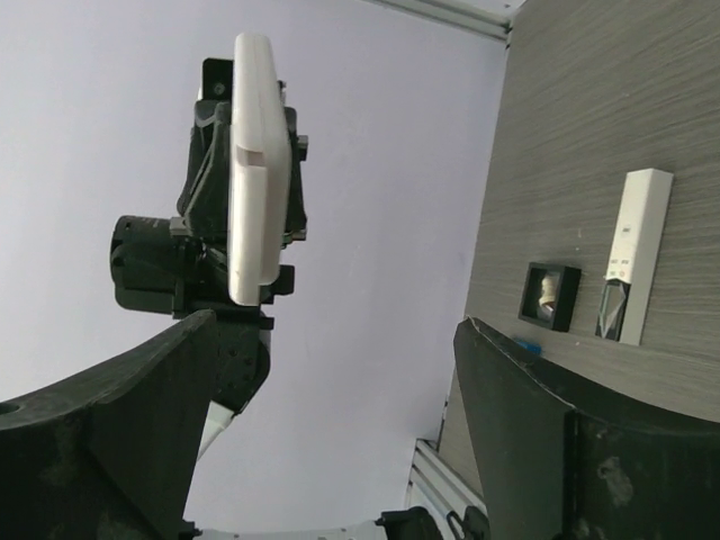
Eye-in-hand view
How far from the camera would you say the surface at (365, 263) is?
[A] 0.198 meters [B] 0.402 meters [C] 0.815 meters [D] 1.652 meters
C

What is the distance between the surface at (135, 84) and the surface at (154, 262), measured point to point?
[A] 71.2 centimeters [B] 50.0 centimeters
B

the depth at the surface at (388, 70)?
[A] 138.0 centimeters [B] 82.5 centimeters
B

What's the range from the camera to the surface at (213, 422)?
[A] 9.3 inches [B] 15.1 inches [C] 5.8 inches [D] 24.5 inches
B

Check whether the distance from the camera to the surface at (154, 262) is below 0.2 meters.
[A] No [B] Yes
A

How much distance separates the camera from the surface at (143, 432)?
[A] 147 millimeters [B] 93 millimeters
B

